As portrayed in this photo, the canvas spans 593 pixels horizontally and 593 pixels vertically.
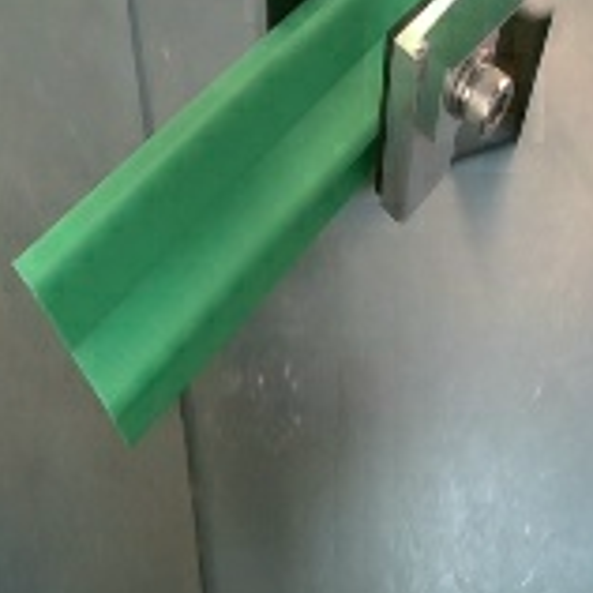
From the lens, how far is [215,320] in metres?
0.122

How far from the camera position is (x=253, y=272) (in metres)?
0.124

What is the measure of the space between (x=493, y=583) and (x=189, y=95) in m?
0.282

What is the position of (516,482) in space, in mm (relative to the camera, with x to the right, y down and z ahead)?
(103, 65, 275)

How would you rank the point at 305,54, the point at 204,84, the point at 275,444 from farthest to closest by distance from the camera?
1. the point at 204,84
2. the point at 275,444
3. the point at 305,54

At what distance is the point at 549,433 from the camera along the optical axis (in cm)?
28.3

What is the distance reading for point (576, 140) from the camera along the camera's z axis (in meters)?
0.358

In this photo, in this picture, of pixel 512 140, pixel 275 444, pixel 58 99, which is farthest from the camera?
pixel 512 140

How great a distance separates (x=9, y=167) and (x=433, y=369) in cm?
21.9

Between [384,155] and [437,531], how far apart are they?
0.572ft

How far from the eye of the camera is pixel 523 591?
256 millimetres

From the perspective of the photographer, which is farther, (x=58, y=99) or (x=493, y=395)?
(x=58, y=99)

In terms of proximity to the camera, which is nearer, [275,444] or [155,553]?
[155,553]

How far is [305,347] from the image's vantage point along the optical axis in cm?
30.9

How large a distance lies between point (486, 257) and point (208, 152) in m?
0.238

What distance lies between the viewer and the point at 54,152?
30.3 centimetres

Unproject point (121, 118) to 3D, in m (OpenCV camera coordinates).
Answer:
(-0.105, -0.081, 0.353)

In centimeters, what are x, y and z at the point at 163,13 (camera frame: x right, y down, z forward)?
(-9.8, -15.7, 42.4)

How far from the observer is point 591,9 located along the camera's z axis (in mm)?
409

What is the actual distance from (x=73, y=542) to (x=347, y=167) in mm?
159

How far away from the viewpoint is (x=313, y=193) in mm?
130

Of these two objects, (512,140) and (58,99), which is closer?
(58,99)
